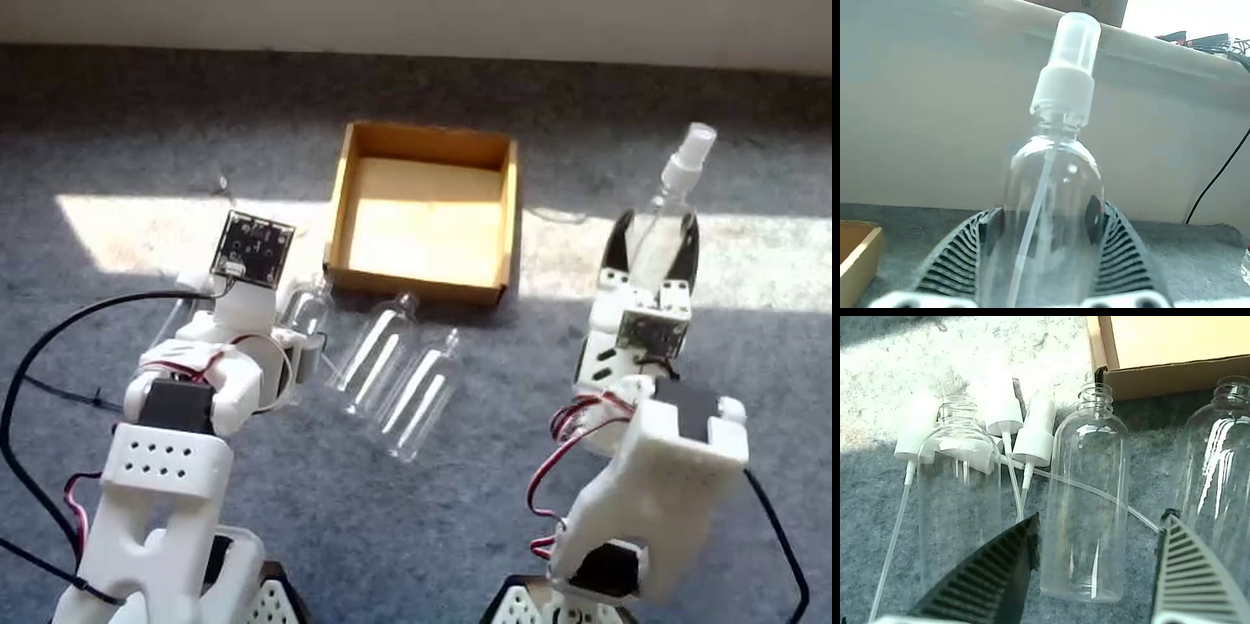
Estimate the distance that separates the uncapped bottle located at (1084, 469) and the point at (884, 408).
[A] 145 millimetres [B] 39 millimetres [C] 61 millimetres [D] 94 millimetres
A
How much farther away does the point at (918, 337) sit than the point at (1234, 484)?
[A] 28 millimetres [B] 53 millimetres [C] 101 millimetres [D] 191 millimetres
B
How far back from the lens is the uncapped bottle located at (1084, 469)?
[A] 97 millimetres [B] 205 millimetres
B
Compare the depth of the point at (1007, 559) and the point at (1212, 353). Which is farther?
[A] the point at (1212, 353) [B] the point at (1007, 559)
A
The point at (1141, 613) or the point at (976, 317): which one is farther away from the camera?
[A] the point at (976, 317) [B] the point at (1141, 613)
A
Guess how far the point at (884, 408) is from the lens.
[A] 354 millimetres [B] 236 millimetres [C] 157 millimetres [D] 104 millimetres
B
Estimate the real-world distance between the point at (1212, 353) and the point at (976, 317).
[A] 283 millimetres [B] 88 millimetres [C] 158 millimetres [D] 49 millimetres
C
